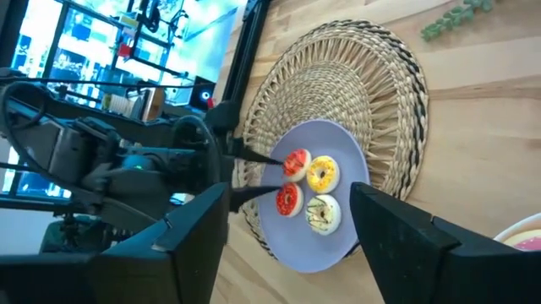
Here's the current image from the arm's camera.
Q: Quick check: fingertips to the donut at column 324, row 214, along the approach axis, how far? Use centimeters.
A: 19.0
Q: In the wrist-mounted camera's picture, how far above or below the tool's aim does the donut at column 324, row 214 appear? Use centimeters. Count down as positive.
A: +13.4
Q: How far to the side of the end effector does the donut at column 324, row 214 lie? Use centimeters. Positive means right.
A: +5.6
